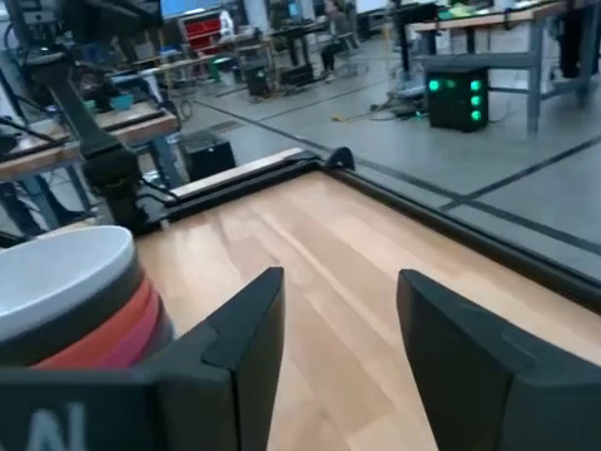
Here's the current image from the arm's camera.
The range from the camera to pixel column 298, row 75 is 5.38 m.
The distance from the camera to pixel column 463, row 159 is 2.96 m.
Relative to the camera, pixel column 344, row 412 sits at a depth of 0.31 m.
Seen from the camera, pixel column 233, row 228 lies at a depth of 0.66 m.
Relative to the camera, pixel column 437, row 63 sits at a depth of 3.47 m.
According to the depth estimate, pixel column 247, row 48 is 4.95 m from the camera.
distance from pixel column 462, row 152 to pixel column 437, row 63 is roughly 0.94 m
